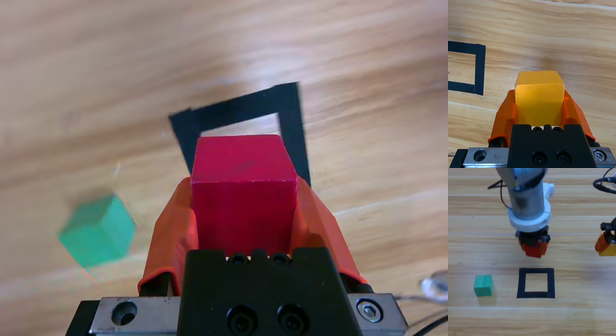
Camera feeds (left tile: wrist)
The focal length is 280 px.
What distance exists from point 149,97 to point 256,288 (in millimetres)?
176

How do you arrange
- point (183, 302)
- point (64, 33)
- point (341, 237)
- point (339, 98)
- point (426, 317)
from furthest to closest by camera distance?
point (426, 317) → point (339, 98) → point (64, 33) → point (341, 237) → point (183, 302)

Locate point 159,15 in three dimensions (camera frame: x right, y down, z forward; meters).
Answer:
(-0.043, -0.105, 0.184)

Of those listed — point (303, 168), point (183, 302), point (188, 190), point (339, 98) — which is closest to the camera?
point (183, 302)

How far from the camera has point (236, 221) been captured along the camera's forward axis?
0.115 meters

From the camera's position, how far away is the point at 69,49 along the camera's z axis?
19.3 cm

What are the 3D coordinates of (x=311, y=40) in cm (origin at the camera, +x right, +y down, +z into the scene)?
(6.3, -9.2, 19.4)

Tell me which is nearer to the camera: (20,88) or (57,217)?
(20,88)

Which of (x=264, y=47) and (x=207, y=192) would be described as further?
(x=264, y=47)

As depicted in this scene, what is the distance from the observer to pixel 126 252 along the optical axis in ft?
0.761

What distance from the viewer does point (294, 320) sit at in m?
0.064

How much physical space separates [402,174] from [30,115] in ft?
1.038

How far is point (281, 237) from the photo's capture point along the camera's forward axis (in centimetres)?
11.8

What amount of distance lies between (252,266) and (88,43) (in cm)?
19.2

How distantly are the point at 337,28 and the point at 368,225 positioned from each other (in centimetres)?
18.5

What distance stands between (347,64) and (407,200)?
0.484 feet

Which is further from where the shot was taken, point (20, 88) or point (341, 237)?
point (20, 88)

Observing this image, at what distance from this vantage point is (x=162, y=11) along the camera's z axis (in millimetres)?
183

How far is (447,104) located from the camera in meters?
0.217

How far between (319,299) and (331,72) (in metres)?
0.182

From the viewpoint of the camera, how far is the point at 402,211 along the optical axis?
0.264 m

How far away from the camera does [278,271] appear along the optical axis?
7.3 centimetres

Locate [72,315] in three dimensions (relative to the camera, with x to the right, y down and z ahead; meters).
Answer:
(-0.178, 0.172, 0.322)
